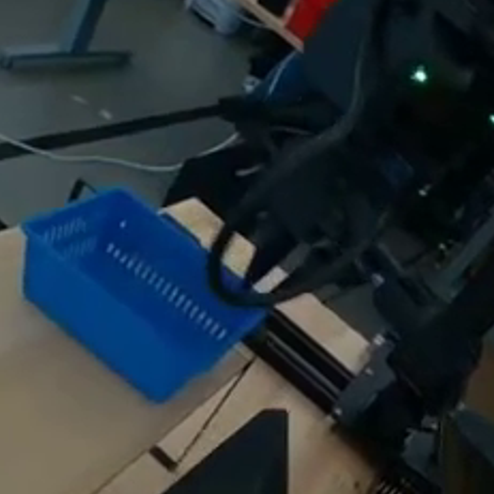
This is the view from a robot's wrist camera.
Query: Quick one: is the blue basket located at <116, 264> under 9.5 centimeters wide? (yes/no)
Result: No.
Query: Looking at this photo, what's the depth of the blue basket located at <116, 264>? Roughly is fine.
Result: 54 centimeters or so.
